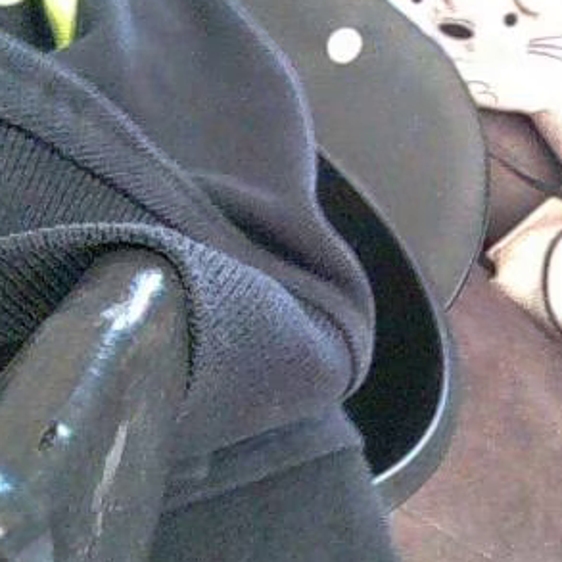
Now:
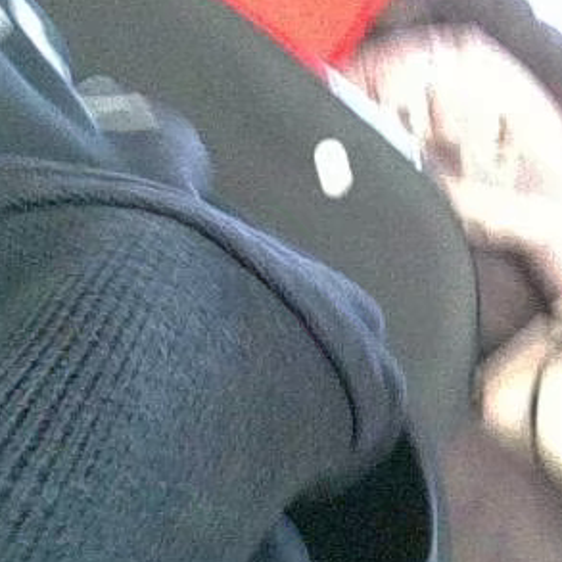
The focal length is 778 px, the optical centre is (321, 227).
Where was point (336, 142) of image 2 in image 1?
[346, 21]
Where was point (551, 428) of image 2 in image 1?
[560, 292]
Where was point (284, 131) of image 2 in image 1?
[295, 8]
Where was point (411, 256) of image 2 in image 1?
[420, 126]
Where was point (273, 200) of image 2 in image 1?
hidden
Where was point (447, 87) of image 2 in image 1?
out of view
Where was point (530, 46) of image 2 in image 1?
out of view
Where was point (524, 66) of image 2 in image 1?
out of view
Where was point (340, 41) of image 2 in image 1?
out of view
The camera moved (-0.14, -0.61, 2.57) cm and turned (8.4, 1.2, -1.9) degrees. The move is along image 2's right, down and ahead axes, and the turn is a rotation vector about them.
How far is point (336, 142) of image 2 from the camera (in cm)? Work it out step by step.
Match in image 1: (346, 21)
Lens distortion: small
Without the rotation = (346, 21) rotated by (-8.4, -1.2, 1.9) degrees = (334, 140)
Shift in x = 334 - 336 = -2 px, too small to triangulate
Depth by eye ~ 47.9 cm
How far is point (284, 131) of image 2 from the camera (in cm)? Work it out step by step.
Match in image 1: (295, 8)
Lens distortion: small
Without the rotation = (295, 8) rotated by (-8.4, -1.2, 1.9) degrees = (285, 126)
Shift in y = 126 - 131 = -5 px, too small to triangulate
Depth by eye ~ 47.1 cm
